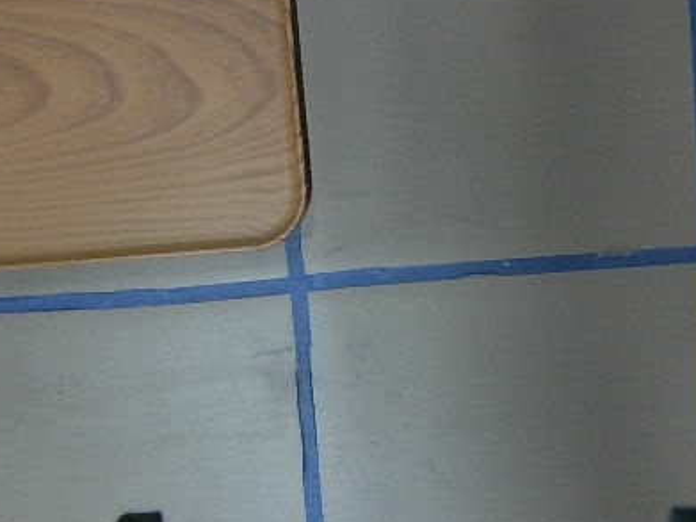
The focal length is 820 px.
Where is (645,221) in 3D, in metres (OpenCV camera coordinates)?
(0.174, -0.023, 0.481)

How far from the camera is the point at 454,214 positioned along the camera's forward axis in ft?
1.590

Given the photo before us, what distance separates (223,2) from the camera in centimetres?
47.6

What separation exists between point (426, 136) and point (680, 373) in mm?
205

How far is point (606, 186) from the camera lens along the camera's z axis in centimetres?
48.0

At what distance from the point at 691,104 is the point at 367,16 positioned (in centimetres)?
19.5

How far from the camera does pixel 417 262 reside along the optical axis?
1.601 ft

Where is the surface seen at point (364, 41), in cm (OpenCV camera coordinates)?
(0.9, -12.8, 47.7)

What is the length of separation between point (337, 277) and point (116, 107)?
165 mm

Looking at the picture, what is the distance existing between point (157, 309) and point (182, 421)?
70 mm

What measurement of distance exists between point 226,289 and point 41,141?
0.462 ft

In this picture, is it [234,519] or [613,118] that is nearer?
[613,118]

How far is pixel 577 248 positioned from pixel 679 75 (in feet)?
0.379

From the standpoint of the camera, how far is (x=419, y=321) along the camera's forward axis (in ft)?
1.612

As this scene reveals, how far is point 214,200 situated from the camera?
1.596 ft

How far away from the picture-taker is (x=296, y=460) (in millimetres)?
502

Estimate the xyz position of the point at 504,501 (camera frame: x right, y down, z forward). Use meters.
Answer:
(0.094, 0.144, 0.499)

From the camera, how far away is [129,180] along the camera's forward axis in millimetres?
488

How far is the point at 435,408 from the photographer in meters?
0.496
